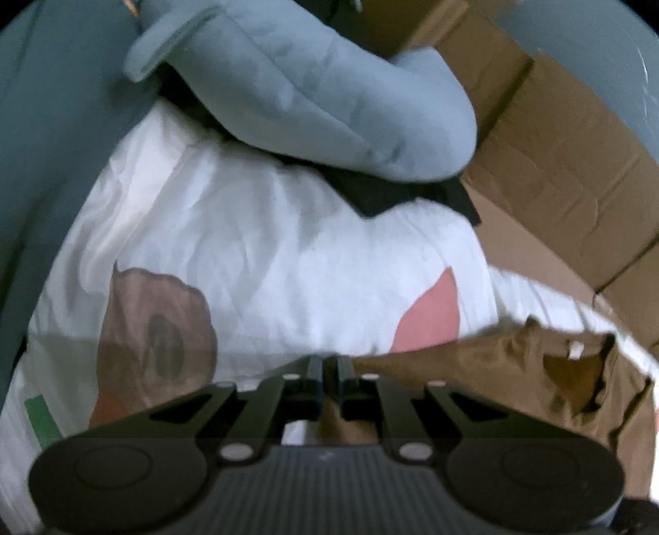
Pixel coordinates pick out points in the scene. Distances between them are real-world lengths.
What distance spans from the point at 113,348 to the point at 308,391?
0.12 meters

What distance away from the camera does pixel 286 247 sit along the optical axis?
0.16 meters

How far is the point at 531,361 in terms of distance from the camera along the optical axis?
0.674 ft

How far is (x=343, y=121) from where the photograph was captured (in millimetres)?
137

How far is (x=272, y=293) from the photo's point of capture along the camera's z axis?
152mm

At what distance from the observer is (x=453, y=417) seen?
7.0 cm

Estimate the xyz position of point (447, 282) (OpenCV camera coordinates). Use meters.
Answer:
(0.081, -0.004, 0.188)

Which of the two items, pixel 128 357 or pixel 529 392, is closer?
pixel 128 357

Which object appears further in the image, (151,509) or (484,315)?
(484,315)

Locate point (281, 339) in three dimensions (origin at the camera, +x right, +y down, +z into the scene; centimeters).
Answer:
(-2.2, 2.6, 15.2)

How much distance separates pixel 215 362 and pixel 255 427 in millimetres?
87

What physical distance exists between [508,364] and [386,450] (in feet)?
0.63

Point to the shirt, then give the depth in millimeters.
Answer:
(494, 362), 193 millimeters

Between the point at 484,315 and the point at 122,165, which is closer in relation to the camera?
the point at 122,165

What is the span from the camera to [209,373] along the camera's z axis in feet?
0.48

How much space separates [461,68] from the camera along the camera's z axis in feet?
0.79

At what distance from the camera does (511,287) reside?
0.26 m

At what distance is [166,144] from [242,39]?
3.53 inches
